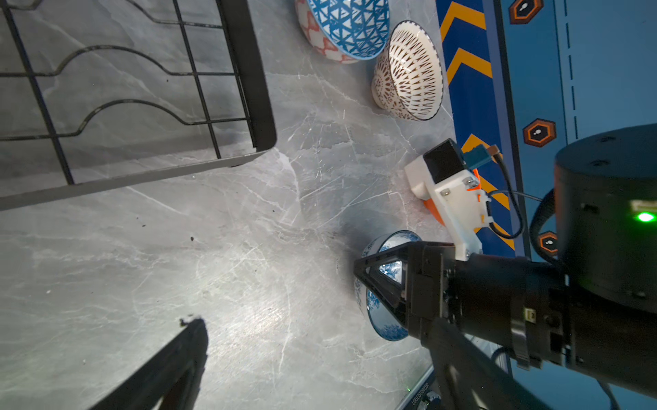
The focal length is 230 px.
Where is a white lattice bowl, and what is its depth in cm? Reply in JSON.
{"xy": [407, 83], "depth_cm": 33.9}
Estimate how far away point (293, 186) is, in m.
0.26
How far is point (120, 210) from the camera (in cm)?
17.5
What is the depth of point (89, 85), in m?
0.17
